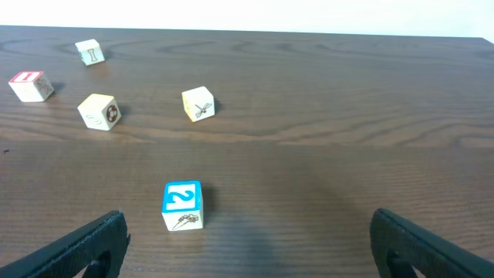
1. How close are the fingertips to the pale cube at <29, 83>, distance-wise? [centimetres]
It's 37.1 centimetres.
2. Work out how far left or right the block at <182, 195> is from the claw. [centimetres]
From here, 5.2 centimetres left.
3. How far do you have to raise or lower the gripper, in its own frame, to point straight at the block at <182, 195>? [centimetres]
Move 5.7 centimetres down.
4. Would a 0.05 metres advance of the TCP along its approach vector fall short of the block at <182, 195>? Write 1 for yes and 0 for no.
1
